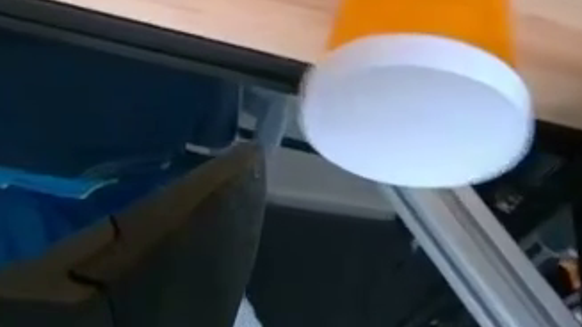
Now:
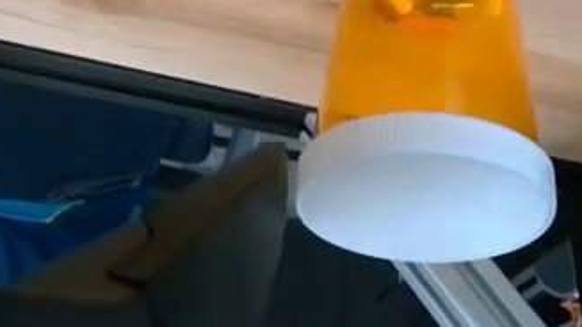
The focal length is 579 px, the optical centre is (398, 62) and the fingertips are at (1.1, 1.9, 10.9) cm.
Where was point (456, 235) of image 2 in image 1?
[441, 157]
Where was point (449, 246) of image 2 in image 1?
[435, 173]
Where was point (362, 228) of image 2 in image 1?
[363, 148]
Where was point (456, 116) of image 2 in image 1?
[441, 40]
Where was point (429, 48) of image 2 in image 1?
[431, 7]
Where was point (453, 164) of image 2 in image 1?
[438, 79]
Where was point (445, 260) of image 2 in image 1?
[430, 186]
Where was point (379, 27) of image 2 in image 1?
out of view
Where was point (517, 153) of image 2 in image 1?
[496, 74]
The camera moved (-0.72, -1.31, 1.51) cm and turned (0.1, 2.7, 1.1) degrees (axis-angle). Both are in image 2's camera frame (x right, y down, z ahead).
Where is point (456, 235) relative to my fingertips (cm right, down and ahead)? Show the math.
In image 1: (441, 157)
Lens distortion: small
With the camera's turn undone = (441, 157) rotated by (-0.1, -2.7, -1.1) degrees = (415, 157)
Shift in y = 157 − 235 = -78 px
Pixels from centre = 157 − 62 = 95 px
Depth = (focal length × move down − pixels from centre × move ahead) / shift = (579 × (-1.31) − 95 × 1.51) / (-78) = (-758.49 − 143.45) / (-78) = -901.94 / (-78) = 11.6 cm
Right of the camera = (x − centre x) × depth / focal length = (456 − 398) × 11.6 / 579 = 1.2 cm
Down from the camera = (y − centre y) × depth / focal length = (235 − 62) × 11.6 / 579 = 3.5 cm
Offset = (right, down, depth) − fingertips = (1.2, 3.5, 11.6) − (1.1, 1.9, 10.9) = (0.1, 1.6, 0.7) cm
If I closed now, would that point be between the fingertips? maybe
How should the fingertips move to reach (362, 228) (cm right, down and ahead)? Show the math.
In image 1: (363, 148)
Lens distortion: small
With the camera's turn undone = (363, 148) rotated by (-0.1, -2.7, -1.1) degrees = (337, 150)
Shift in y = 150 − 228 = -78 px
Pixels from centre = 150 − 62 = 88 px
Depth = (focal length × move down − pixels from centre × move ahead) / shift = (579 × (-1.31) − 88 × 1.51) / (-78) = (-758.49 − 132.88) / (-78) = -891.37 / (-78) = 11.4 cm
Right of the camera = (x − centre x) × depth / focal length = (362 − 398) × 11.4 / 579 = -0.7 cm
Down from the camera = (y − centre y) × depth / focal length = (228 − 62) × 11.4 / 579 = 3.3 cm
Offset = (right, down, depth) − fingertips = (-0.7, 3.3, 11.4) − (1.1, 1.9, 10.9) = (-1.8, 1.4, 0.5) cm
If I closed now, would that point be between the fingertips? maybe
